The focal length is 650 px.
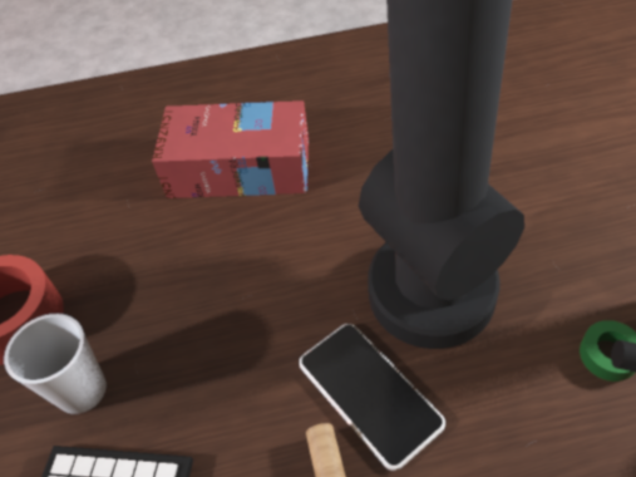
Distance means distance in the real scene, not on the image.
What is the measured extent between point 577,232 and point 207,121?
17.90 inches

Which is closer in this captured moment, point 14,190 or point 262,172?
point 262,172

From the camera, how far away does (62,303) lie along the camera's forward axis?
0.72 metres

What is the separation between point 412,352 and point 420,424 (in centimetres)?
7.9

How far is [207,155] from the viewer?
75.4cm

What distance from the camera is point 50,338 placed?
62.6cm

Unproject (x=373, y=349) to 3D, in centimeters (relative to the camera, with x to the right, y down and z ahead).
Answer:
(5.6, 11.1, 64.9)

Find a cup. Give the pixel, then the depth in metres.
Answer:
[50,355], 0.638 metres

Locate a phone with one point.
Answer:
[373,396]

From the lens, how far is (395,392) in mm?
619

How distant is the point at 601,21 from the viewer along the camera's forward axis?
95.8cm

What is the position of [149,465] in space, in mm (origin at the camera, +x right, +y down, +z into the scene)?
(-149, 201, 590)

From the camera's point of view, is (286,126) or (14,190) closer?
(286,126)

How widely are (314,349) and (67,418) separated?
24.5 centimetres

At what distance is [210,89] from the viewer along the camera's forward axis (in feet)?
3.05

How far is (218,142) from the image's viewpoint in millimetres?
765

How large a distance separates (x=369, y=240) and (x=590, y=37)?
1.636ft

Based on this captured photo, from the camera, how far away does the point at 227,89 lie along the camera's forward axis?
36.45 inches
